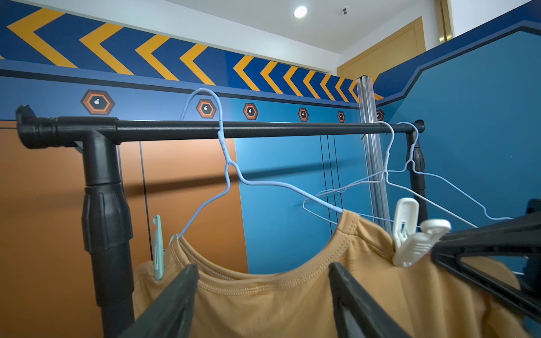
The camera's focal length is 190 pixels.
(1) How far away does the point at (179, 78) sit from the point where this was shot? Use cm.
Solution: About 42.3 cm.
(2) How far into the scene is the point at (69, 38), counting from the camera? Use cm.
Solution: About 32.9 cm.
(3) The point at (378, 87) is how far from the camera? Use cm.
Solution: About 75.4 cm.
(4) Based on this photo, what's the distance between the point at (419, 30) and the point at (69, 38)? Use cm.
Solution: About 269.7 cm.
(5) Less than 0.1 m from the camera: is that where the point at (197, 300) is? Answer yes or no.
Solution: No.
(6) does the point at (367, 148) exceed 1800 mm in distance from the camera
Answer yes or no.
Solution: No.
